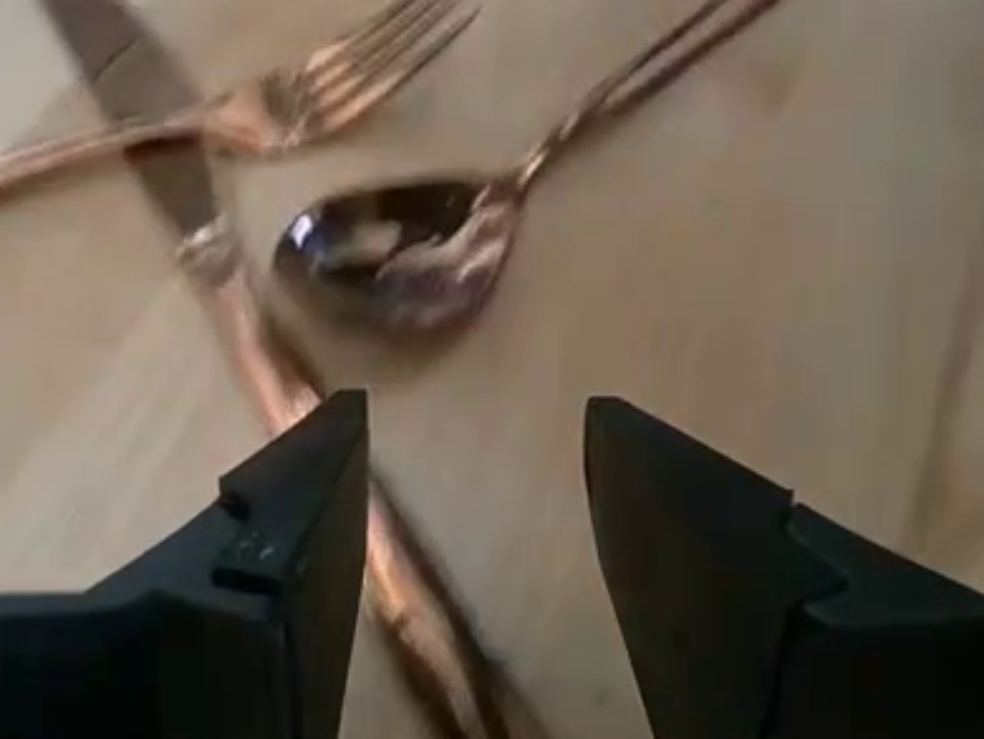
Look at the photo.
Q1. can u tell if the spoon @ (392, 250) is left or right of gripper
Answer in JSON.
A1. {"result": "left"}

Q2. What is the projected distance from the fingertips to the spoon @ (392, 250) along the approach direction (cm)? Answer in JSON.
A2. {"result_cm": 5.2}

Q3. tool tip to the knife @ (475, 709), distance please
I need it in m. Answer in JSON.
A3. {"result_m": 0.046}

